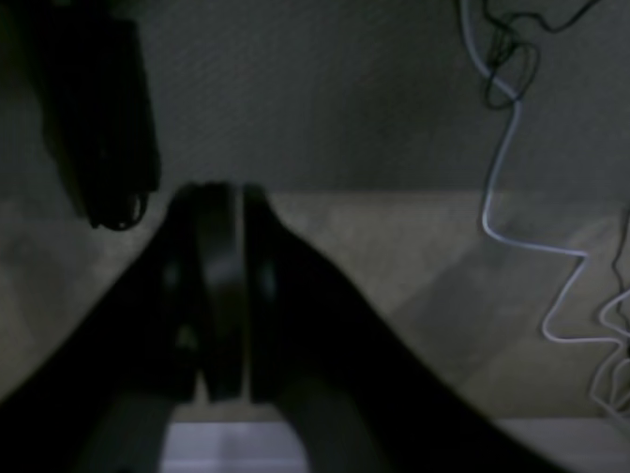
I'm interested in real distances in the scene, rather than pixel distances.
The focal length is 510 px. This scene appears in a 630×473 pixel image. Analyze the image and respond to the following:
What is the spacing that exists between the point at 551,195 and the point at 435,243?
178 millimetres

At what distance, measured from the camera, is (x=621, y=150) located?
80.3cm

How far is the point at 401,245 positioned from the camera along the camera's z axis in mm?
845

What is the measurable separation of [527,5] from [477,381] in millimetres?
718

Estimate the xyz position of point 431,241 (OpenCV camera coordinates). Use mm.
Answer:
(179, 10, 850)

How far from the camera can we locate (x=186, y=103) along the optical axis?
0.639 meters

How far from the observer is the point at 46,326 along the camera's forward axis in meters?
0.843

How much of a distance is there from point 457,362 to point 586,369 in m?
0.276

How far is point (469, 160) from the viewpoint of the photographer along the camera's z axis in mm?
771

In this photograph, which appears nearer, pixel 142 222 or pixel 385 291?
pixel 142 222

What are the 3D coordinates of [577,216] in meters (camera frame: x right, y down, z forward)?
(0.399, -0.029, 0.868)

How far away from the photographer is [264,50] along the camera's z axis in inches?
24.55

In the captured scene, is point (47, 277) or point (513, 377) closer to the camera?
point (47, 277)

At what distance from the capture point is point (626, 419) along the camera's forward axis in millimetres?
1234

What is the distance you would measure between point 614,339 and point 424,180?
1.891ft

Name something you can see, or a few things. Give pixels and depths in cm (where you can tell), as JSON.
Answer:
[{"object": "dark block", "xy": [103, 129], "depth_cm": 60.6}, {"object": "white cable", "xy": [500, 158]}]

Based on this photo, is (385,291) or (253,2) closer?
(253,2)

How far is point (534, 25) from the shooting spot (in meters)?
0.669
